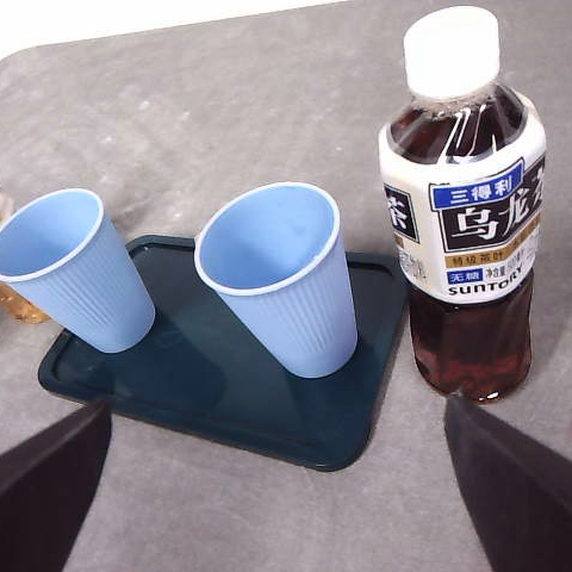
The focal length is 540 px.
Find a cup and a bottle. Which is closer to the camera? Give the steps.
Cup: pixel (105, 306), depth ≈ 37.1 cm
Bottle: pixel (462, 151), depth ≈ 19.1 cm
Comparison: 19.1 < 37.1
Closer to the camera: bottle
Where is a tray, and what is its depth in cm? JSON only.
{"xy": [200, 378], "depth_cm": 37.5}
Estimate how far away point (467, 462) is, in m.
0.108
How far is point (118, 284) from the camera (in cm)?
37.1
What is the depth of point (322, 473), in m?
0.311
